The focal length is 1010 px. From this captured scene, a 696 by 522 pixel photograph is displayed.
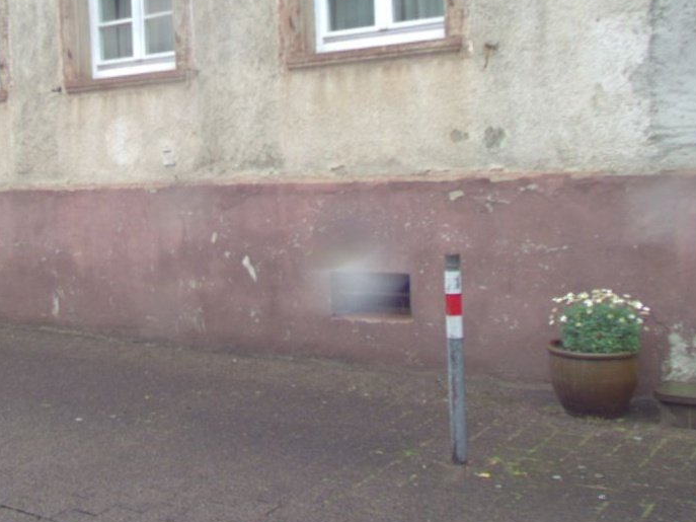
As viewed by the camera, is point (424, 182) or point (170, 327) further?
point (170, 327)

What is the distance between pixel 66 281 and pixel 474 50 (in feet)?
12.4

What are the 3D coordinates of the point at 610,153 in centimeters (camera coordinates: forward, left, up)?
(586, -141, 58)

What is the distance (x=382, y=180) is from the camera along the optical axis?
6.49 m

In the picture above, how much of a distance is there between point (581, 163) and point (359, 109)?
4.69ft

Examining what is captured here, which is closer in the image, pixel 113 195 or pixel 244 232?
pixel 244 232

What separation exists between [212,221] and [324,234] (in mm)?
938

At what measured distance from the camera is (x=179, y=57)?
24.0ft

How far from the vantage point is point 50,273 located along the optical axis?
807cm

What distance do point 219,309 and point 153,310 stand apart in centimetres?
63

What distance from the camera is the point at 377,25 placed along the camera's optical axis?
283 inches

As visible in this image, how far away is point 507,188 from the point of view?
6.08 m

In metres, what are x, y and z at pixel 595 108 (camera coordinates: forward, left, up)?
(5.89, -1.35, 0.83)

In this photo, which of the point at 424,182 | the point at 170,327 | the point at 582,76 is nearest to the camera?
the point at 582,76

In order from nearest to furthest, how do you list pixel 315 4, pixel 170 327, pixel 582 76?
1. pixel 582 76
2. pixel 315 4
3. pixel 170 327

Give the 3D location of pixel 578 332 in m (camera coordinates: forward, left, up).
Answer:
(5.60, -1.17, -0.36)

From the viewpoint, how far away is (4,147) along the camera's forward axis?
8271 millimetres

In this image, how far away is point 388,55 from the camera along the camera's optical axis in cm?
645

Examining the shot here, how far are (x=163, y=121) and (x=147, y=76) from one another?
37 cm

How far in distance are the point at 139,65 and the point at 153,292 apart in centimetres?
173

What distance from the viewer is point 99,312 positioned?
25.8 ft

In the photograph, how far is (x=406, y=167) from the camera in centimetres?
646

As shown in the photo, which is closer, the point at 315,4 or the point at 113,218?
the point at 315,4
